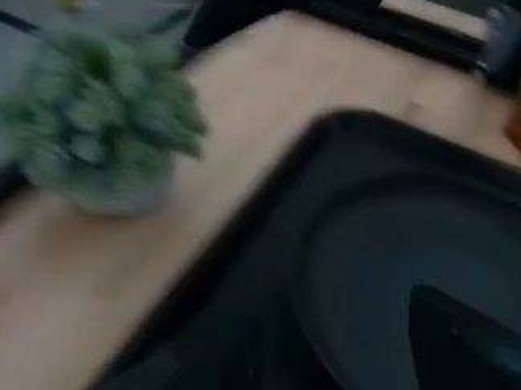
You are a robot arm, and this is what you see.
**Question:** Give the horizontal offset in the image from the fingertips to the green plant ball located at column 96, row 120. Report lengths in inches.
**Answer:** 6.0 in to the left

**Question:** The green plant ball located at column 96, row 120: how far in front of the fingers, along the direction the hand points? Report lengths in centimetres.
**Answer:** around 26.6 cm

